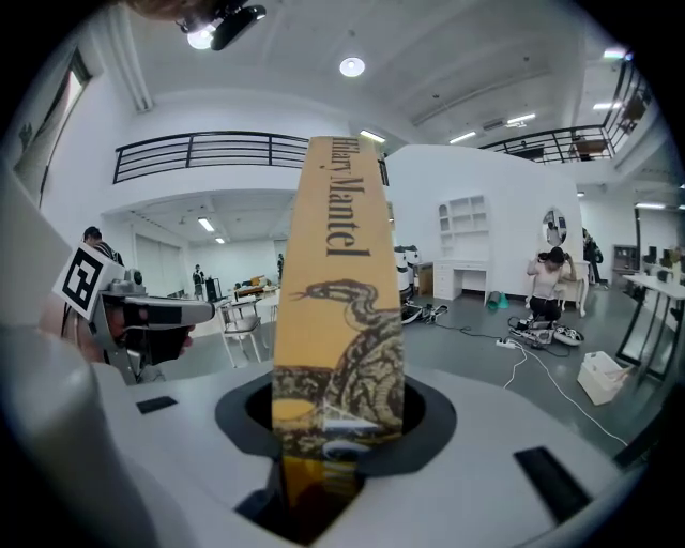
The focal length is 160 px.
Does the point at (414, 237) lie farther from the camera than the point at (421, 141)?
no
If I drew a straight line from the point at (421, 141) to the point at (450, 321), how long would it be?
around 673 cm
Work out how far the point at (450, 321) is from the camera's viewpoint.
around 189 cm
